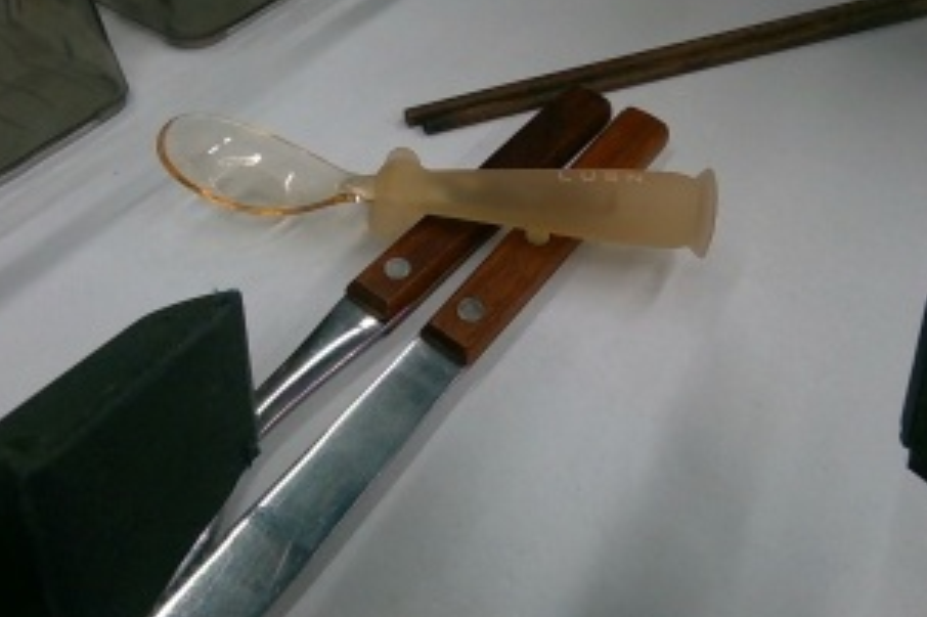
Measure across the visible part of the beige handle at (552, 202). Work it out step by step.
Physical size: about 7.8 cm
Opposite edges: (374, 190), (714, 213)
Apparent size = sqrt((714 - 374)^2 + (213 - 190)^2) = 341 px
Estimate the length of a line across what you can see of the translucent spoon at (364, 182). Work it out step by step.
Physical size: about 12.5 cm
Opposite edges: (165, 160), (714, 221)
Apparent size = sqrt((714 - 165)^2 + (221 - 160)^2) = 552 px
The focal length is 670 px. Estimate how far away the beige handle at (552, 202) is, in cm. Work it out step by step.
Depth = focal length * physical size / apparent size = 670 * 7.8 / 341 = 15.3 cm
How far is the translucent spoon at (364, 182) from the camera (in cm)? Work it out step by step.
Depth = focal length * physical size / apparent size = 670 * 12.5 / 552 = 15.2 cm
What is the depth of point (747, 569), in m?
0.126
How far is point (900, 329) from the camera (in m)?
0.165
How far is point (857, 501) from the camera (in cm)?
13.6
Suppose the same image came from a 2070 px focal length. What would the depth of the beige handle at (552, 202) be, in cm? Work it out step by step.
Depth = focal length * physical size / apparent size = 2070 * 7.8 / 341 = 47.3 cm
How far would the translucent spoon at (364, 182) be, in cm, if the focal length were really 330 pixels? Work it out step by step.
Depth = focal length * physical size / apparent size = 330 * 12.5 / 552 = 7.5 cm
